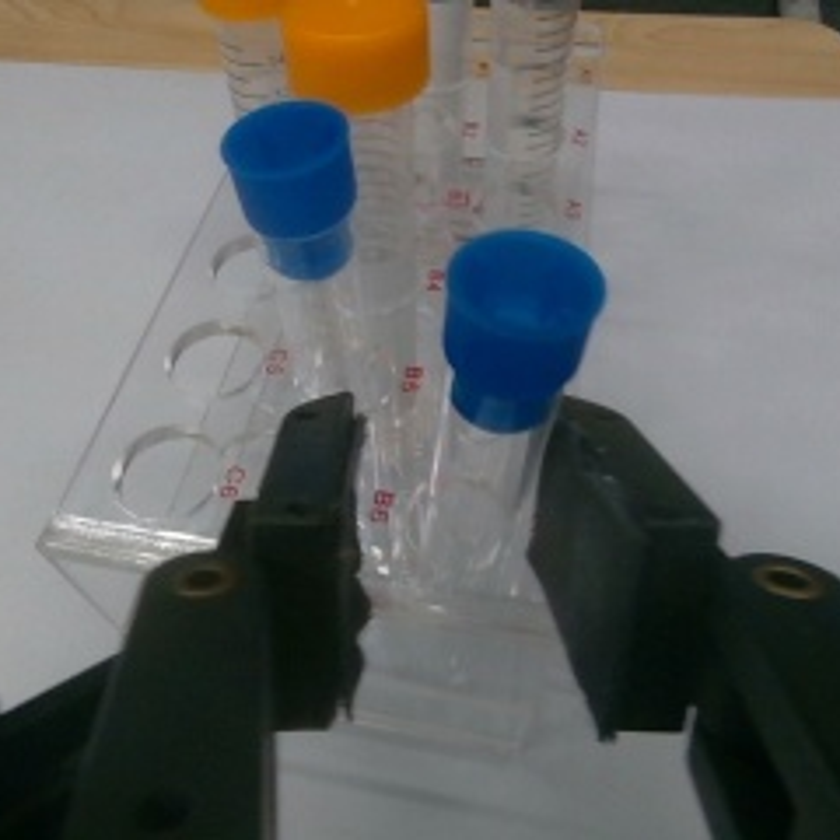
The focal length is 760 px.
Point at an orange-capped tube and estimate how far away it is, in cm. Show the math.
Pixel: (362, 68)
Edge pixels: (285, 57), (428, 57)
Span in the image = 428 − 285 = 143 px
Actual span ≈ 2.0 cm
Distance = focal length × actual span ÷ span in the image = 760 × 2.0 ÷ 143 = 10.6 cm
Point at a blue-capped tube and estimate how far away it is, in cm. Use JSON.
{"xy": [498, 404], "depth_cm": 7.9}
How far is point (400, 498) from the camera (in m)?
0.096
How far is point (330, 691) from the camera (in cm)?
7.9
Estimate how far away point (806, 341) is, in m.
0.217
